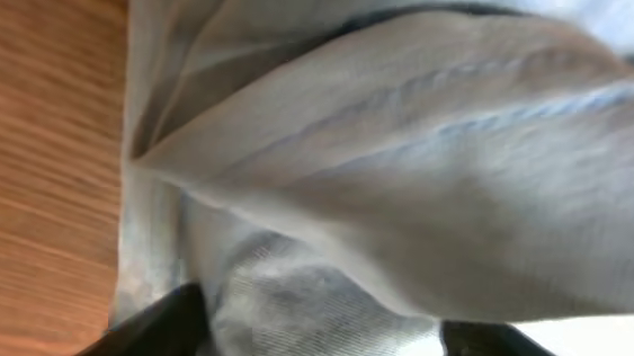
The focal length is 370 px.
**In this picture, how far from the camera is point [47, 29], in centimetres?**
roughly 7 centimetres

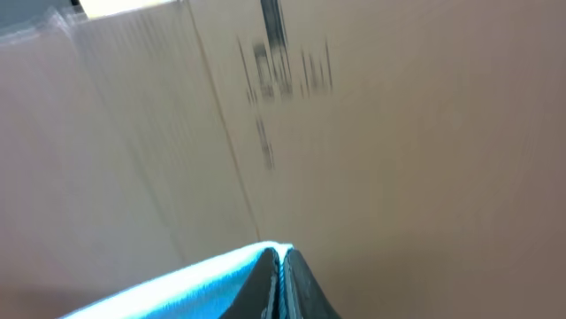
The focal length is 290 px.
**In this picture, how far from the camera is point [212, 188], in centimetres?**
roughly 42 centimetres

